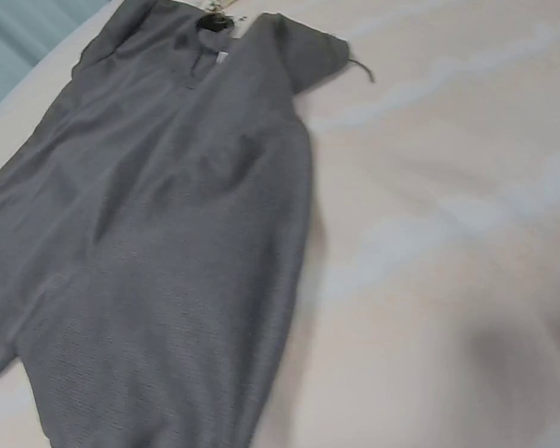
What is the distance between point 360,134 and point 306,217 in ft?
0.172

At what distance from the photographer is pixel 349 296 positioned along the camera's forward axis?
0.105m

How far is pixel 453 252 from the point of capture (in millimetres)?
104

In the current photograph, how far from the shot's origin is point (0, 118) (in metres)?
0.699

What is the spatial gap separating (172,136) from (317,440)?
6.21 inches

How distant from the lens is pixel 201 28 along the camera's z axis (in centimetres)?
26.3

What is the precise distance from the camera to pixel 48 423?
0.360 ft

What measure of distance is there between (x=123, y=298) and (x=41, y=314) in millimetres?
64

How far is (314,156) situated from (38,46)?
173.5cm

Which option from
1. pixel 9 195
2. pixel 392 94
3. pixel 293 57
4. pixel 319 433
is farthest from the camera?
pixel 9 195

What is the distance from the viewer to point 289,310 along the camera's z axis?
10.4 centimetres

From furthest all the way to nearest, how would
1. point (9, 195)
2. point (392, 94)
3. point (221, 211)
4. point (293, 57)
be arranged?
point (9, 195), point (293, 57), point (392, 94), point (221, 211)

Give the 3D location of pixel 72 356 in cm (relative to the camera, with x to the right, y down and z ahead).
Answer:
(-10.5, 6.5, 12.4)

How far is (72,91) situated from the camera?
30.6 centimetres

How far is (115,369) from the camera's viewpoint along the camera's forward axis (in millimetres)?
119

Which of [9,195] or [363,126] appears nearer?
[363,126]

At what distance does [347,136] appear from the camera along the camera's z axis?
14.7 cm

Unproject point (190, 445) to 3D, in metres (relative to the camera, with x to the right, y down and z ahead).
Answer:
(-0.031, 0.087, 0.099)

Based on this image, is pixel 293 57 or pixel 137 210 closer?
pixel 137 210

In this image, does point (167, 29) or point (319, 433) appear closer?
point (319, 433)

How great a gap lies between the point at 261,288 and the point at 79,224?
124mm

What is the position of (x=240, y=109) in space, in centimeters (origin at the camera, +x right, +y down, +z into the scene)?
(-1.8, -5.9, 16.1)

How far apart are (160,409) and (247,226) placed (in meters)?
0.086
